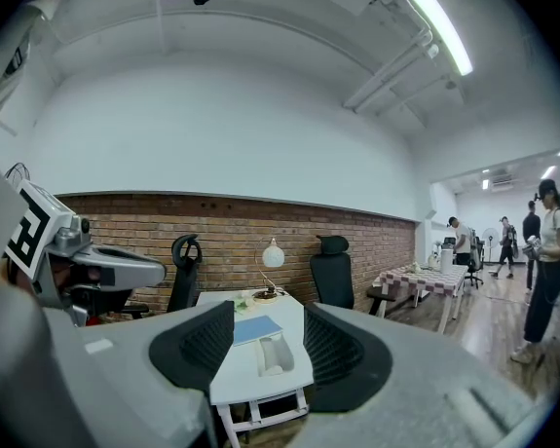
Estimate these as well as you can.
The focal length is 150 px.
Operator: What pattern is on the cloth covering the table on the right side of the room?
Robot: A checkered pattern
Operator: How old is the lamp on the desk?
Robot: The photo doesn't show how old the lamp is, so I can't tell.
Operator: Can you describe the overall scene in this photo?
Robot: A gripper's two dark, ridged fingers are in the foreground, facing a small white desk with a lamp and a blue flat item on it. Behind the desk are black chairs and a wall that is brick below and white above. On the right, several people stand or walk in an open room with a wood-look floor.
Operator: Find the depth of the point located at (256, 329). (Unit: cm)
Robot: 51.4 centimeters
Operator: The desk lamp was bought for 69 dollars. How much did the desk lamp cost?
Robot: 69 dollars
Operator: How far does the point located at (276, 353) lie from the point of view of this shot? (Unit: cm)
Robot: 38.8 centimeters
